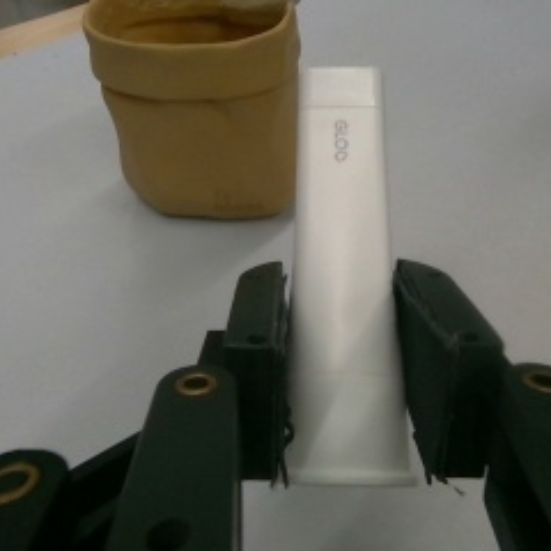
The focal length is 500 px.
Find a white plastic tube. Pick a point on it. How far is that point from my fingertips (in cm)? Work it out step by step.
Where the fingertips would meet: at (330, 308), depth ≈ 11.4 cm
White plastic tube: at (350, 448), depth ≈ 8.2 cm
Ahead = object depth - fingertip depth = 8.2 - 11.4 = -3.2 cm
Right of the fingertips ≈ 0.1 cm
Down from the fingertips ≈ 2.1 cm
Total distance = √(ahead² + right² + down²) = √((-3.2)² + 0.1² + 2.1²) = 3.8 cm
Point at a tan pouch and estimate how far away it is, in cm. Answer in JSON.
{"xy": [193, 60], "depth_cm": 16.3}
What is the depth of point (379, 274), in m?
0.087
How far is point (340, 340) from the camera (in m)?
0.082
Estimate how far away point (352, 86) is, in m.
0.102
